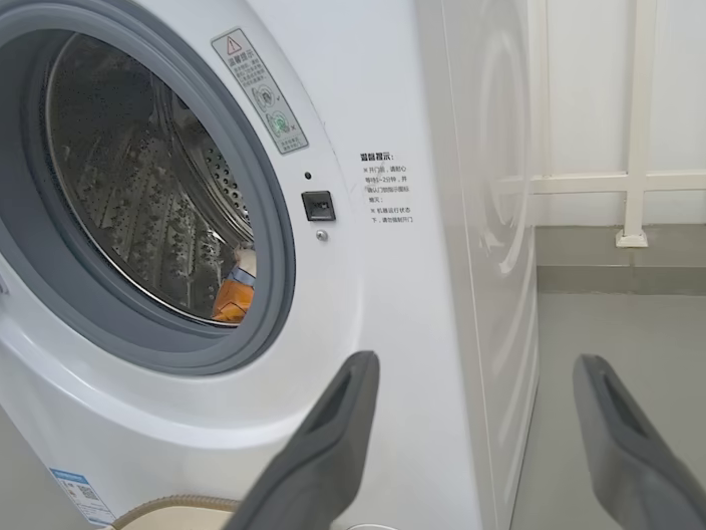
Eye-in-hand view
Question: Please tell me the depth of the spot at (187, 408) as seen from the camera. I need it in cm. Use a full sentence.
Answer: Looking through the camera, the spot at (187, 408) is about 52.9 cm away.

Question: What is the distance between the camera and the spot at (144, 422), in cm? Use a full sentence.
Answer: The range from the camera to the spot at (144, 422) is 55.4 cm.

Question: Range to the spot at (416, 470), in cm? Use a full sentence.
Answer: From where the picture was taken, the spot at (416, 470) is about 41.1 cm away.

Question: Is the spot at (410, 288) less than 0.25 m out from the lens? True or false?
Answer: False.

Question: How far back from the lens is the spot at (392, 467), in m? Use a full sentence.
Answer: Along the camera's viewing axis, the spot at (392, 467) is 0.422 m out.

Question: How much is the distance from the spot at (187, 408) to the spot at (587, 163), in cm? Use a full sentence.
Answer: A string stretched from the spot at (187, 408) to the spot at (587, 163) would measure 86.5 cm.

